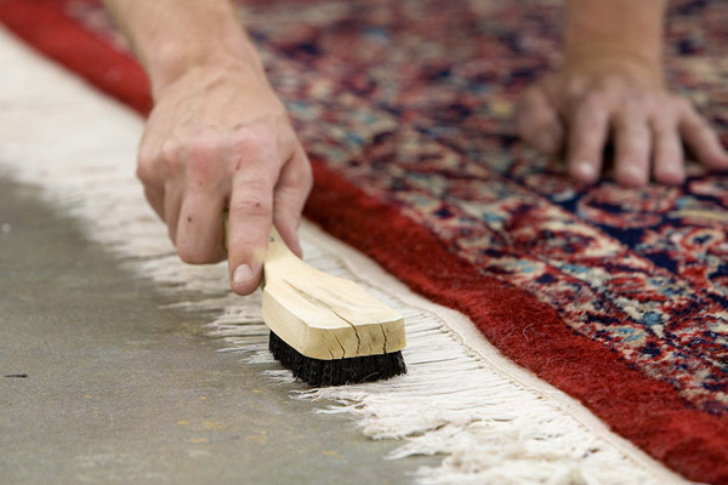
What is the range offset of the spot at (646,210) behind the spot at (432,359)? Answer in centimetres. Round it.
22 centimeters.
Find the distance between the scrubbing brush @ (326,324) and the camera. Answer in centimetres. Round it.
69 centimeters.
Quick one: depth of the spot at (108,376)? Answer in centimetres. Round it.
71 centimeters.
What is the distance between the camera and the spot at (293,199)? Answer in centimetres. Round it.
79 centimeters.
